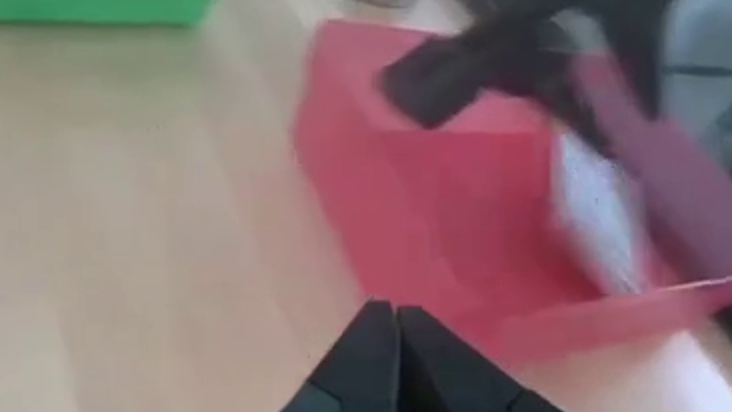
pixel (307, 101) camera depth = 35.1 centimeters
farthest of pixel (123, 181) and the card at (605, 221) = the card at (605, 221)
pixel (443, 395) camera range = 7.1 centimeters
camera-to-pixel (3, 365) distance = 22.4 centimeters
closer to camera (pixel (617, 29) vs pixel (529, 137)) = pixel (617, 29)
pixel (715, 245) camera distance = 41.5 centimeters
